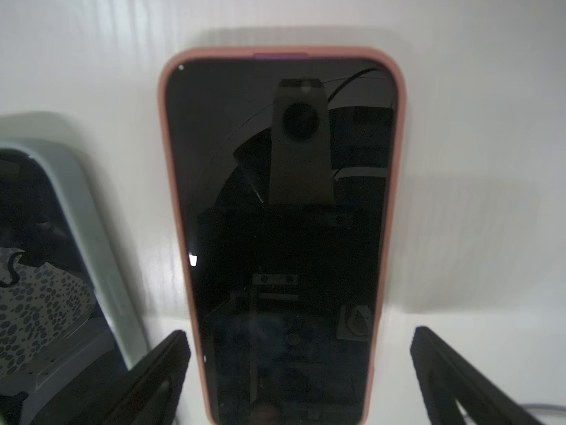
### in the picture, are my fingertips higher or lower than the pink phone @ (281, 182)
Lower.

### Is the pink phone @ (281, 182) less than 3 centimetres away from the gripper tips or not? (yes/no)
No.

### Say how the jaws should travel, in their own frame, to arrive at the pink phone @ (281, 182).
Left 0.7 centimetres; up 5.8 centimetres; forward 1.4 centimetres.

